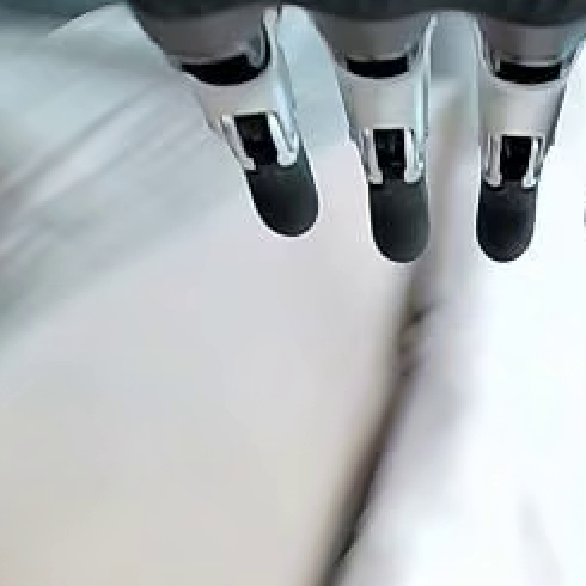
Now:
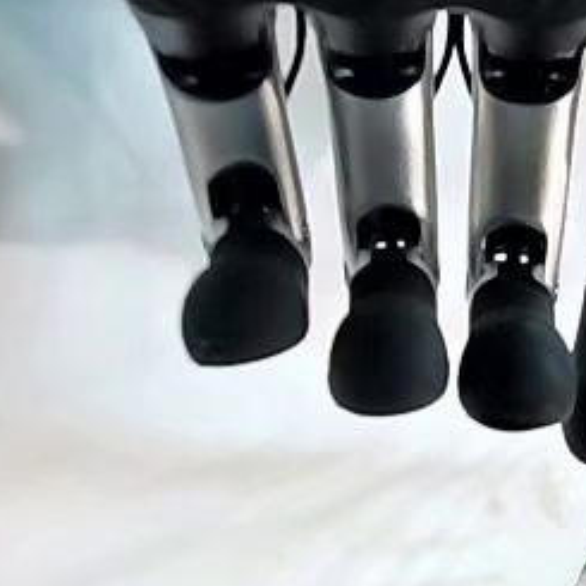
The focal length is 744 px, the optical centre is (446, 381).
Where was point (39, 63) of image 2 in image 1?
[200, 347]
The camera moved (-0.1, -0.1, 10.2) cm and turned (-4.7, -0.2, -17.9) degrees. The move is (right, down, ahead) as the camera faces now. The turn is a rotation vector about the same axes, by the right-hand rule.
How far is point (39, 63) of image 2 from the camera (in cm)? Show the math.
In image 1: (200, 347)
Lens distortion: small
Corrected for the turn = (200, 347) rotated by (4.7, 0.2, 17.9) degrees = (232, 212)
Disparity in x = 232 − 39 = 193 px
Pixels from centre = 232 − 446 = -214 px
Depth = (focal length × move right − pixels from centre × move ahead) ÷ disparity = (744 × (-0.1) − (-214) × 10.2) ÷ 193 = (-74.4 − (-2182.8)) ÷ 193 = 2108.4 ÷ 193 = 10.9 cm
